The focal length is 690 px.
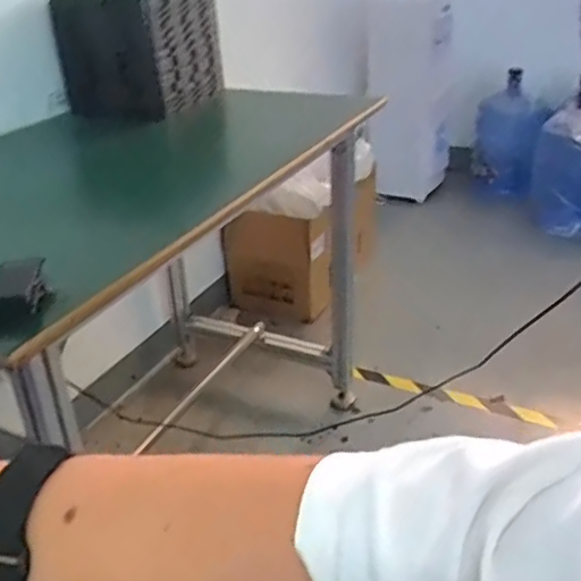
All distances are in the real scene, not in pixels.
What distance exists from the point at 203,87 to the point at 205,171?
170 millimetres

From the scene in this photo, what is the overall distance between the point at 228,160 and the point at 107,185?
290mm

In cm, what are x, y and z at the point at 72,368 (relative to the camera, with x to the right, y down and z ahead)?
(-53.0, 18.9, 165.6)

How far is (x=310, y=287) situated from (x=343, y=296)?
1.687 feet

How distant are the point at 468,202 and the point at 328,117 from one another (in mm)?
1262

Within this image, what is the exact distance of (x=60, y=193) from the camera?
1.301 m

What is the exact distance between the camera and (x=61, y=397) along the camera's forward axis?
0.749 m

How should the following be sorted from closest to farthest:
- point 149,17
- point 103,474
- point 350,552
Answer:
point 350,552 → point 103,474 → point 149,17

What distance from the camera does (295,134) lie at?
1438 mm

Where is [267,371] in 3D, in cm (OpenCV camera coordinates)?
(-5.9, 20.4, 172.7)

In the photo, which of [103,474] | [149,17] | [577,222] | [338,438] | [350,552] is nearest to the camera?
[350,552]

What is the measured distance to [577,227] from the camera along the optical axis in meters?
2.272

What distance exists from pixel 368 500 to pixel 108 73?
1.225 m

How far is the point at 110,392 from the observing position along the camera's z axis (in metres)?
1.710

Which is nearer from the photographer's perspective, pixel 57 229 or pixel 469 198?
pixel 57 229

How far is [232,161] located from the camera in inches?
59.76

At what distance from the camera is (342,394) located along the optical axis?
1.678 m

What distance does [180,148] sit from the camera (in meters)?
1.374

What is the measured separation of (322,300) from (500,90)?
35.07 inches

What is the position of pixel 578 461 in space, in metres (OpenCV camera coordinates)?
(0.083, 0.050, 0.202)

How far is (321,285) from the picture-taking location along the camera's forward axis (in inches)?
77.33

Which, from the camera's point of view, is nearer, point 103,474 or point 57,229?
point 103,474

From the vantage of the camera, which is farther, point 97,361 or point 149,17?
point 97,361
